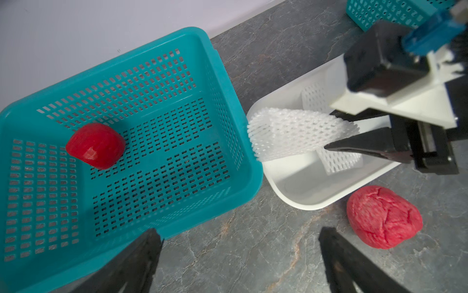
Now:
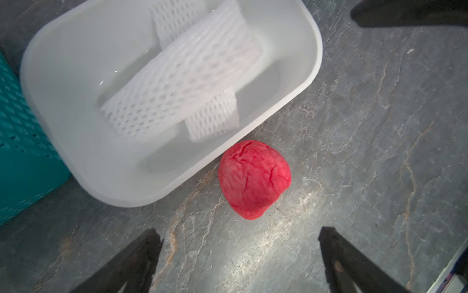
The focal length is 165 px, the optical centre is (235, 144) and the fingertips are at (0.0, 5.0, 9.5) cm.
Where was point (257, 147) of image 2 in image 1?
[389, 192]
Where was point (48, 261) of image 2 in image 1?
[213, 235]
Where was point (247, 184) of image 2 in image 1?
[388, 217]
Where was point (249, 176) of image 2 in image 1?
[390, 212]
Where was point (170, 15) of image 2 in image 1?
[314, 93]
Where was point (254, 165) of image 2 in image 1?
[393, 205]
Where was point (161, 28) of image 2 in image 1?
[307, 99]
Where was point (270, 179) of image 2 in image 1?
[408, 218]
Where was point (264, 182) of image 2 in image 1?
[404, 218]
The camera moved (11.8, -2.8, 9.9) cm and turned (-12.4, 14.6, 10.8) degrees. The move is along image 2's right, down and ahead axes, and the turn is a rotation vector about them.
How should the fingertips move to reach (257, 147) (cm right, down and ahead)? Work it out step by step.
Same point in image 1: (389, 192)
Lens distortion: small
Corrected for the turn = (389, 192) rotated by (12.4, -14.6, -10.8) degrees = (324, 130)
Shift in x = 324 - 257 = 67 px
Pixels from centre = 324 - 235 = 89 px
Depth = (focal length * move right - pixels from centre * move ahead) / shift = (165 * 11.8 - 89 * 9.9) / 67 = (1947 - 881.1) / 67 = 1065.9 / 67 = 15.9 cm
Right of the camera = (x - centre x) * depth / focal length = (257 - 235) * 15.9 / 165 = 2.1 cm
Down from the camera = (y - centre y) * depth / focal length = (147 - 144) * 15.9 / 165 = 0.3 cm
Offset = (right, down, depth) - fingertips = (2.1, 0.3, 15.9) - (0.0, 5.0, 9.5) = (2.1, -4.7, 6.4) cm
Between the fingers? no
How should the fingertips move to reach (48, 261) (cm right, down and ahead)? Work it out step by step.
Same point in image 1: (213, 235)
Lens distortion: small
Corrected for the turn = (213, 235) rotated by (12.4, -14.6, -10.8) degrees = (186, 202)
Shift in x = 186 - 48 = 138 px
Pixels from centre = 186 - 235 = -49 px
Depth = (focal length * move right - pixels from centre * move ahead) / shift = (165 * 11.8 - (-49) * 9.9) / 138 = (1947 - (-485.1)) / 138 = 2432.1 / 138 = 17.6 cm
Right of the camera: about -20.1 cm
Down from the camera: about 11.7 cm
Offset = (right, down, depth) - fingertips = (-20.1, 11.7, 17.6) - (0.0, 5.0, 9.5) = (-20.1, 6.7, 8.1) cm
Between the fingers? no
